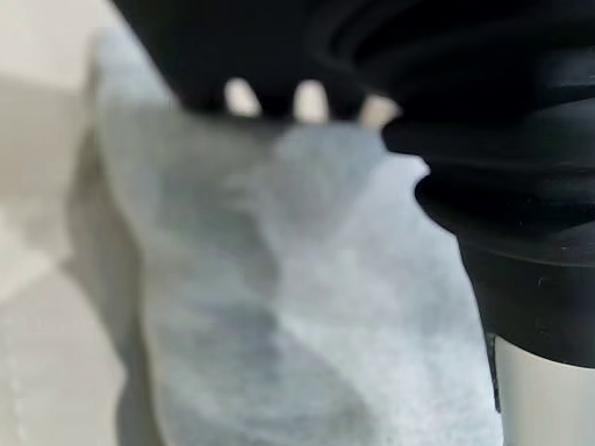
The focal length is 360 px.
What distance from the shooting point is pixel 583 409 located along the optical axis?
0.258ft

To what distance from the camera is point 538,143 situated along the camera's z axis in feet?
0.202

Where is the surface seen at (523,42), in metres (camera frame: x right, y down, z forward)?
(0.038, -0.030, 0.061)

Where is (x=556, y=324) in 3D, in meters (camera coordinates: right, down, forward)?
(0.057, 0.022, 0.075)

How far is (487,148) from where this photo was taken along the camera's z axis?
6.7 centimetres

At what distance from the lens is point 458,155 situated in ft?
0.231

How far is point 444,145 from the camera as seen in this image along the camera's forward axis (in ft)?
0.237

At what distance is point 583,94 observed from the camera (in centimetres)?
6.0

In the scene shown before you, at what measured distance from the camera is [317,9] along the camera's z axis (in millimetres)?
87

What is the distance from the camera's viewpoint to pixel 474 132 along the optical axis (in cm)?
6.8

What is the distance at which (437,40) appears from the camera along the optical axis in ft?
0.226

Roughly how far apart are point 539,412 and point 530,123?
7.3cm

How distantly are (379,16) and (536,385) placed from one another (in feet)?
0.304

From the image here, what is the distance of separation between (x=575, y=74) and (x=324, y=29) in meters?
0.052

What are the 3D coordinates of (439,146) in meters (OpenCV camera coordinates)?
(0.029, -0.015, 0.073)
